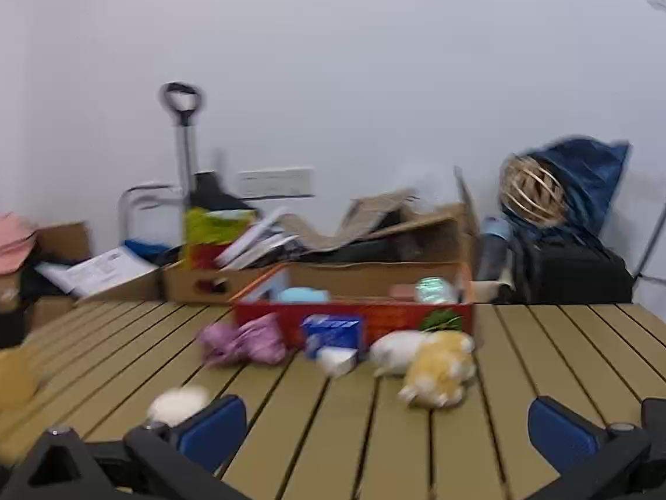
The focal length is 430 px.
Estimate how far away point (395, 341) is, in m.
0.49
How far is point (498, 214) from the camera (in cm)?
127.1
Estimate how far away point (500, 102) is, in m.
1.17
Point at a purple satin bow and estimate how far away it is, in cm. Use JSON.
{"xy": [259, 340], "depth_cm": 52.6}
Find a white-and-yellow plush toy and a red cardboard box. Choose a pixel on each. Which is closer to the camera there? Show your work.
White-and-yellow plush toy: pixel (443, 364), depth ≈ 42.4 cm
Red cardboard box: pixel (359, 288), depth ≈ 78.0 cm
Depths: 42.4 < 78.0
Closer: white-and-yellow plush toy
